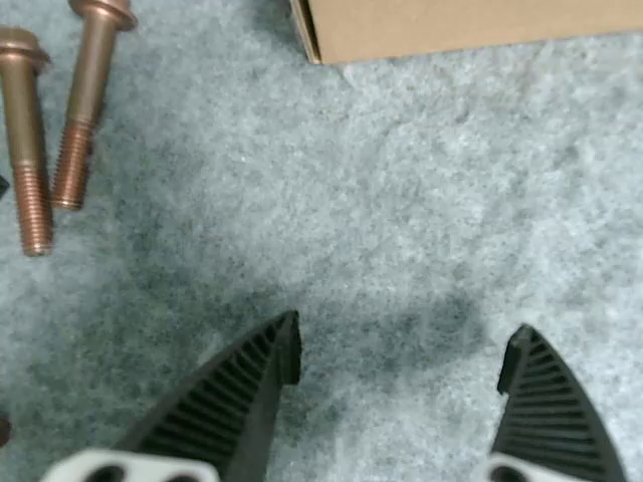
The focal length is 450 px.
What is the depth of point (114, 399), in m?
0.139
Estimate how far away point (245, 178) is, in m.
0.144
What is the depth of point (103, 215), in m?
0.148
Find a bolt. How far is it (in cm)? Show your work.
Location: (23, 59)
Endpoints: (23, 31), (28, 255)
Span in the image = √((28 - 23)² + (255 - 31)²) = 224 px
Physical span ≈ 7.4 cm
Distance from the camera = focal length · physical span / span in the image = 450 · 7.4 / 224 = 14.9 cm
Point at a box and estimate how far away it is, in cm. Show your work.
Location: (340, 30)
Endpoints: (299, 32), (607, 32)
Span in the image = 607 - 299 = 308 px
Physical span ≈ 9.5 cm
Distance from the camera = focal length · physical span / span in the image = 450 · 9.5 / 308 = 13.9 cm
